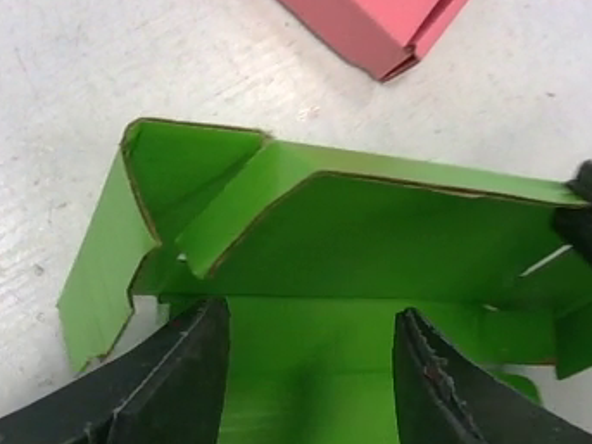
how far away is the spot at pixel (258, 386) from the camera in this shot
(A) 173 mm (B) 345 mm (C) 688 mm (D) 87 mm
A

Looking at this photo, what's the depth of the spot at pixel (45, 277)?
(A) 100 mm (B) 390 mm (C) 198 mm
C

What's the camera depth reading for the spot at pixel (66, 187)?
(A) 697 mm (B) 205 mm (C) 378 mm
B

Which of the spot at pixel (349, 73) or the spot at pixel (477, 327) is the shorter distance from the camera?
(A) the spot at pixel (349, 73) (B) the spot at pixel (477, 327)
B

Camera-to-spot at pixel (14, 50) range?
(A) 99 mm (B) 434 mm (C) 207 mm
C

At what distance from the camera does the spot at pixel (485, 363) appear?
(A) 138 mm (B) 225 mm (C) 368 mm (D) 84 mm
B

